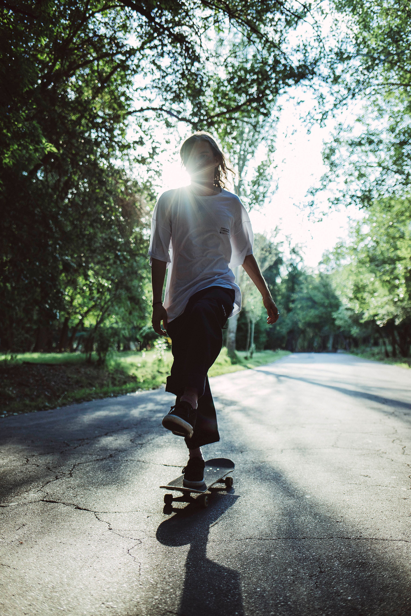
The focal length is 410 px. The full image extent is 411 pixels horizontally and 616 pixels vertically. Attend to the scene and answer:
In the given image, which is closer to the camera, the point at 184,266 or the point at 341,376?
the point at 184,266

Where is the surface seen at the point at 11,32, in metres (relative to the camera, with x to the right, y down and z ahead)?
(-2.41, -3.42, 5.10)

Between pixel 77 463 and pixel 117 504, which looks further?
pixel 77 463

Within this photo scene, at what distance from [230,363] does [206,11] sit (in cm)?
1521

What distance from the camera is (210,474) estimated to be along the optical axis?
2.94 metres

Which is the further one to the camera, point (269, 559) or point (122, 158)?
point (122, 158)

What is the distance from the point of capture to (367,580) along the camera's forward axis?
169 cm

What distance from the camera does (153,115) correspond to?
371 inches

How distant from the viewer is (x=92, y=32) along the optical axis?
798 cm

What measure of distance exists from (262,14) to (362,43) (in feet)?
20.1

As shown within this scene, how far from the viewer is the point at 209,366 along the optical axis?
2555 mm

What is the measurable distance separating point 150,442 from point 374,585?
284 centimetres

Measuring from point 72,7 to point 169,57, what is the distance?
1930 millimetres

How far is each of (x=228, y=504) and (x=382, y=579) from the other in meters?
1.08

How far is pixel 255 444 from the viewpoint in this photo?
4.24 metres

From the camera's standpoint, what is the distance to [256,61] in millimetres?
8258

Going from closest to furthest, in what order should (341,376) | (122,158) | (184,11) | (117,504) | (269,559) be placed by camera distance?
(269,559), (117,504), (184,11), (122,158), (341,376)

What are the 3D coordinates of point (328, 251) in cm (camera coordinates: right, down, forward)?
(1489, -682, 4972)

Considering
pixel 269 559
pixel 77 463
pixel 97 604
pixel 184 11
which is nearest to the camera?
pixel 97 604

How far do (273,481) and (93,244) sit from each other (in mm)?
7861

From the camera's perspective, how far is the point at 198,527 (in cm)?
222

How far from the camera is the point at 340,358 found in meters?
36.8

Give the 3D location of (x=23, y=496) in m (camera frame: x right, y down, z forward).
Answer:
(-1.15, 1.19, 2.60)
